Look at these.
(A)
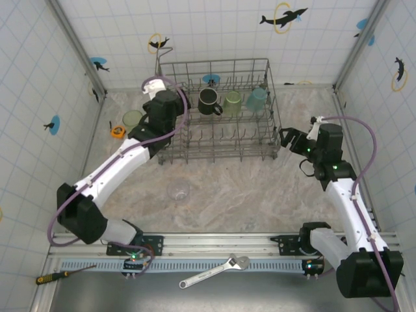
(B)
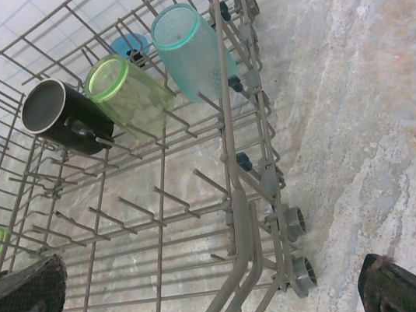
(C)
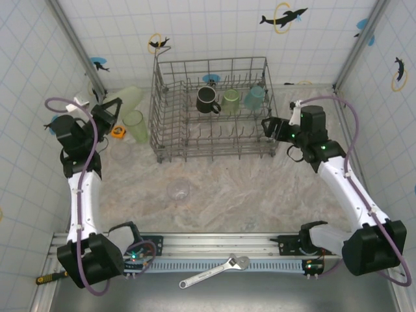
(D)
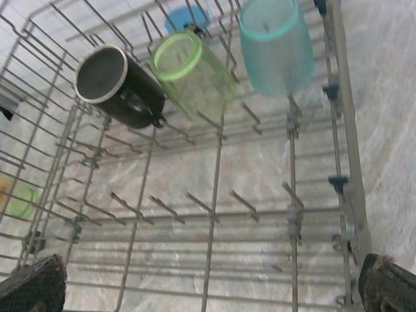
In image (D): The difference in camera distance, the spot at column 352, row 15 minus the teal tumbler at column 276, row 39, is 14.5 cm.
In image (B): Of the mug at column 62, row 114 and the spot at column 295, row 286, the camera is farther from the mug at column 62, row 114.
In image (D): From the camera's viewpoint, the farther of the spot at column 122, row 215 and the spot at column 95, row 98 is the spot at column 122, row 215.
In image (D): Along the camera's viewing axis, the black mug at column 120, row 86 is 36.2 cm out.
